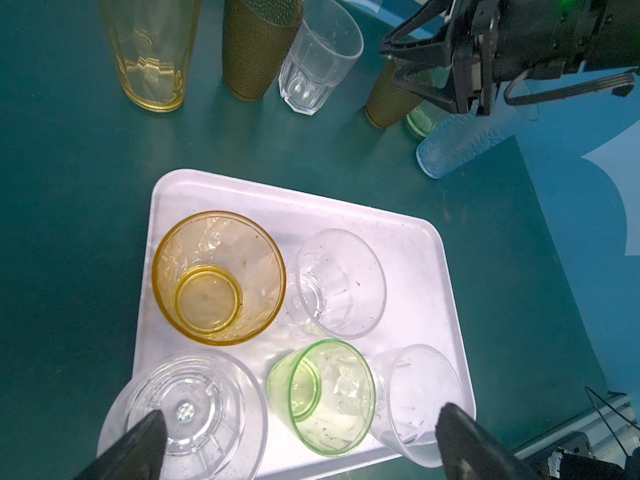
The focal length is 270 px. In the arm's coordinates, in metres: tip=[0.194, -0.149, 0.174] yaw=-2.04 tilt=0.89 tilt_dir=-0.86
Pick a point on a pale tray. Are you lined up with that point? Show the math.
Pale tray: pixel (413, 257)
Where the gripper would land if lowered straight down: (217, 387)
Offset right in the image ≈ 0.251 m
Offset up in the image ≈ 0.149 m
Image right, in the arm's axes = (cos(yaw), sin(yaw)) = (cos(-2.04), sin(-2.04)) = (-0.452, -0.892)
Image up, in the arm's axes = (-sin(yaw), cos(yaw)) = (0.892, -0.452)
Move = offset right * image right + offset up * image up = 0.251 * (-0.452, -0.892) + 0.149 * (0.892, -0.452) = (0.019, -0.291) m
Goal = tip + move = (0.194, -0.149) + (0.019, -0.291) = (0.213, -0.440) m
Length of the move = sqrt(0.019^2 + (-0.291)^2) = 0.292 m
Lined up (within 0.02 m)? 0.292 >= 0.02, so no
